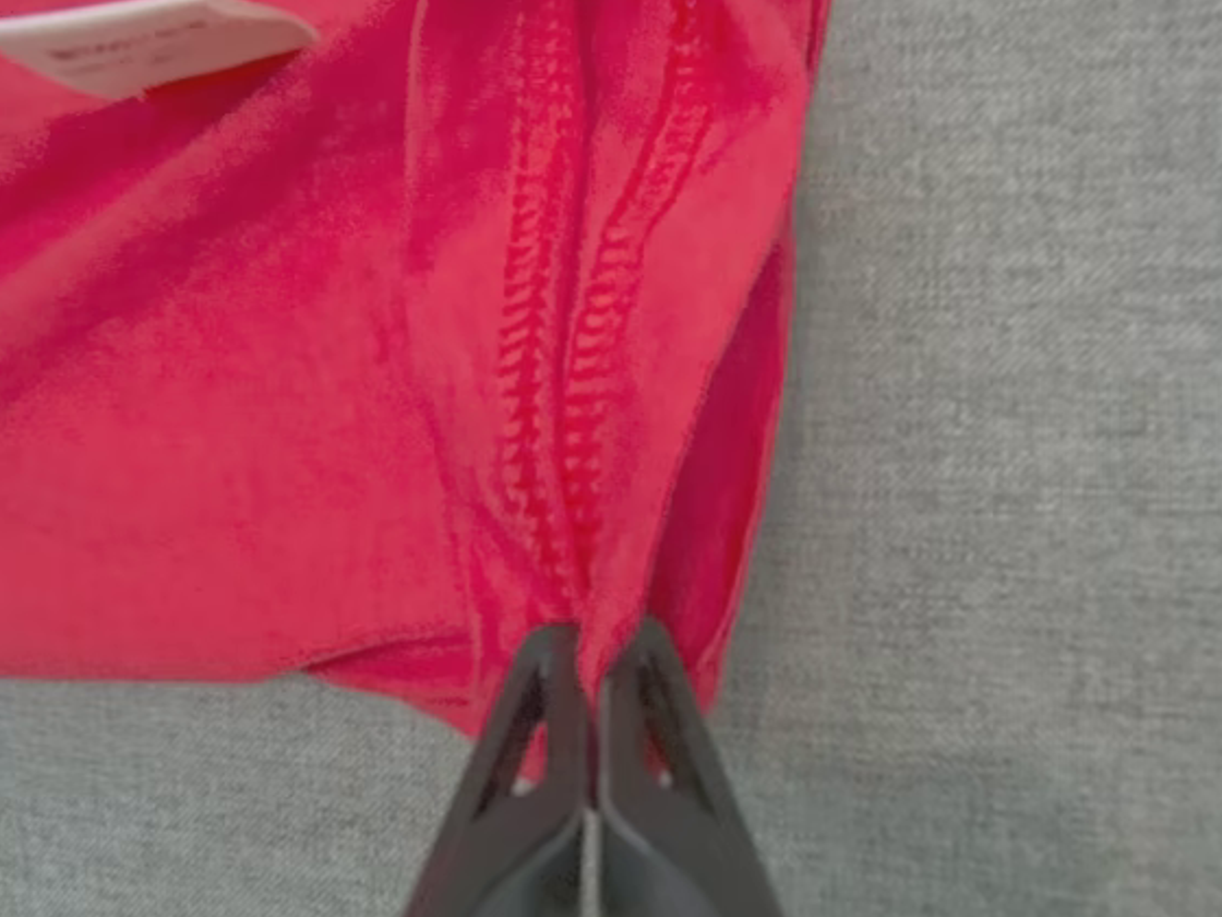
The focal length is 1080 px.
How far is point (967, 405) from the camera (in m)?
0.121
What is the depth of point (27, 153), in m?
0.167
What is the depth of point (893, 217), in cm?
12.7
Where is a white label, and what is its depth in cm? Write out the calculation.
Location: (138, 42)
Edges: (18, 64), (305, 21)
Size in pixels = √((305 − 18)² + (64 − 21)²) = 290 px
Real size ≈ 4.3 cm
Depth = focal length × real size ÷ size in pixels = 1080 × 4.3 ÷ 290 = 16.0 cm
